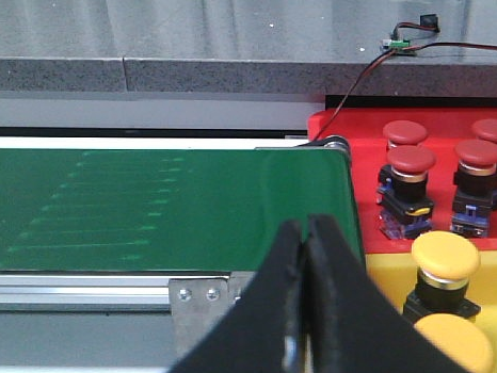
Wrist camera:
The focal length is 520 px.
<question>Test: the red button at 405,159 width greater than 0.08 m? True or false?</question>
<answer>false</answer>
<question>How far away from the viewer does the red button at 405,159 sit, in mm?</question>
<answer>400</answer>
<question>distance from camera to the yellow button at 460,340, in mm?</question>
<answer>241</answer>
